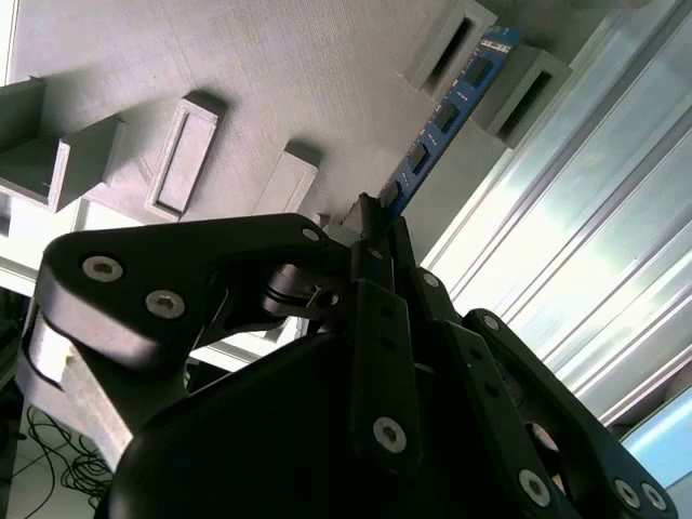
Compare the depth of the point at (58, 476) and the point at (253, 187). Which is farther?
the point at (58, 476)

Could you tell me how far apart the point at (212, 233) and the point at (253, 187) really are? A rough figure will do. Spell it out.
eleven centimetres

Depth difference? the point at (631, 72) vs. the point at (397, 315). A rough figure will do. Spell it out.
nine centimetres

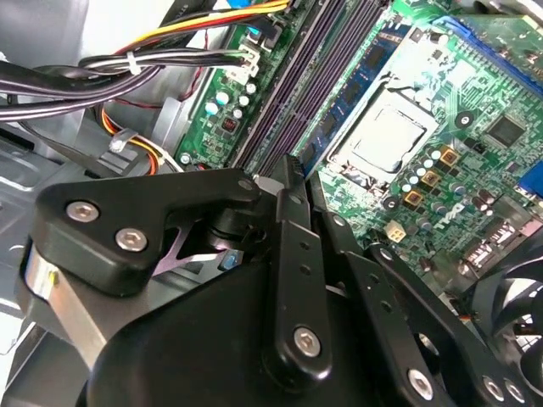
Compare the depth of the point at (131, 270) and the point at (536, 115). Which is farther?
the point at (536, 115)

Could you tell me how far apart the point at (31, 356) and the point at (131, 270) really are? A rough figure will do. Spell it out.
seventeen centimetres

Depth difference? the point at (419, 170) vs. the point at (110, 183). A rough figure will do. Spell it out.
fourteen centimetres

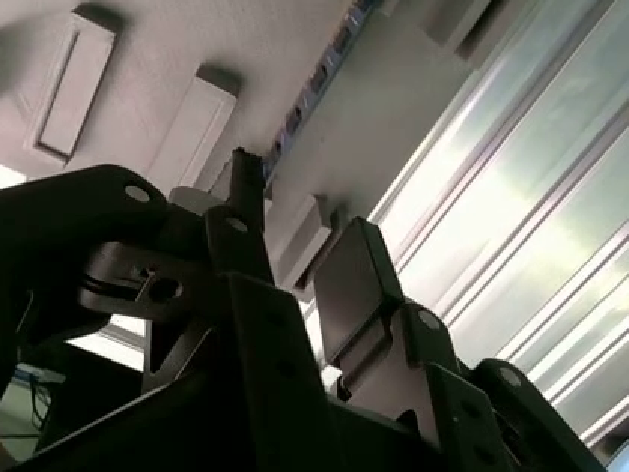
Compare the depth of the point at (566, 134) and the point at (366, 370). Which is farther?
the point at (566, 134)

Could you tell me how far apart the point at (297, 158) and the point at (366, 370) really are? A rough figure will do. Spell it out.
thirteen centimetres

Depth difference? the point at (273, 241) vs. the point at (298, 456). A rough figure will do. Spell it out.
nineteen centimetres

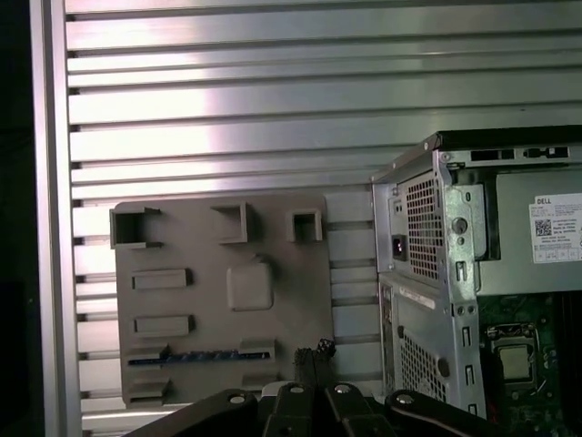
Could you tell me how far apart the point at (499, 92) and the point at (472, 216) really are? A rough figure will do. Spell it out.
twenty-six centimetres

